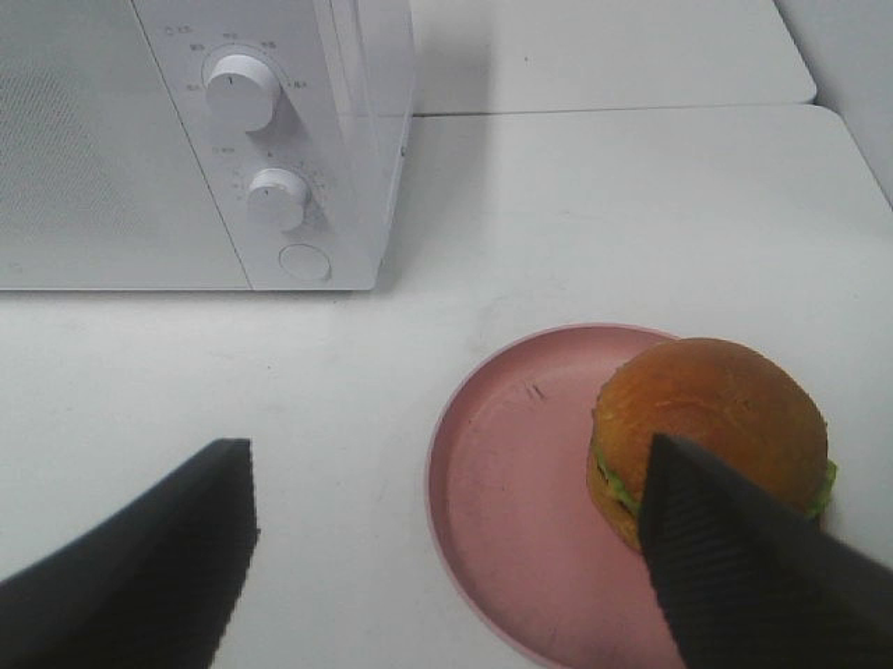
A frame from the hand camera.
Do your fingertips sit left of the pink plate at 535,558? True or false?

True

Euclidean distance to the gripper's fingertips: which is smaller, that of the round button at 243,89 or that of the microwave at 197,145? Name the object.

round button

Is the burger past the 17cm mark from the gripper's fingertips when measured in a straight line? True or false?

True

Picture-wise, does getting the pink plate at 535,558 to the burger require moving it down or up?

up

